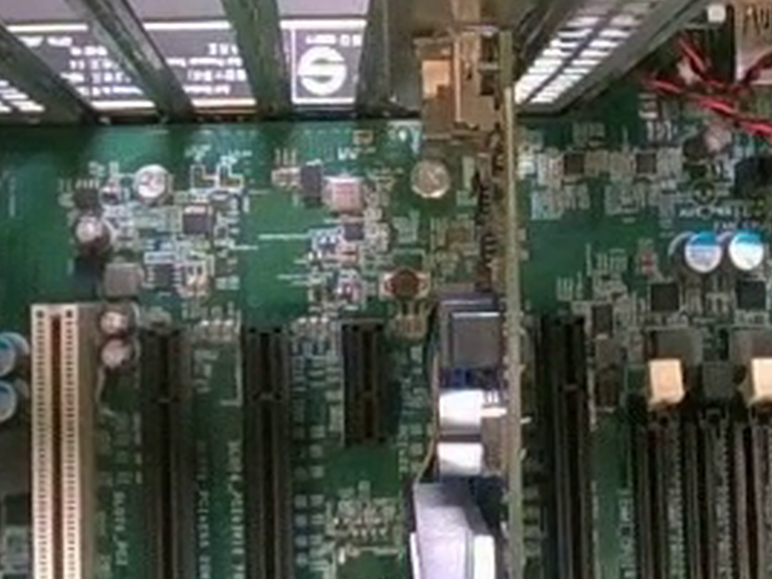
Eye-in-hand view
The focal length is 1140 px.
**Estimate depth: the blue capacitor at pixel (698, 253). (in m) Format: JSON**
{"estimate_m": 0.236}

